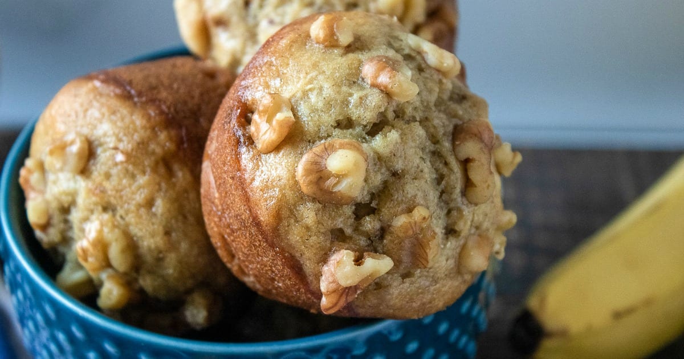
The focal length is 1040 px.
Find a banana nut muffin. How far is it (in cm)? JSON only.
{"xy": [354, 170], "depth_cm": 21.3}
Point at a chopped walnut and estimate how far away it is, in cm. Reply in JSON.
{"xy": [476, 158], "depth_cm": 22.9}
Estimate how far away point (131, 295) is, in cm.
25.3
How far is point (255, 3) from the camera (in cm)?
27.6
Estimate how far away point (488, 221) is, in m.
0.239
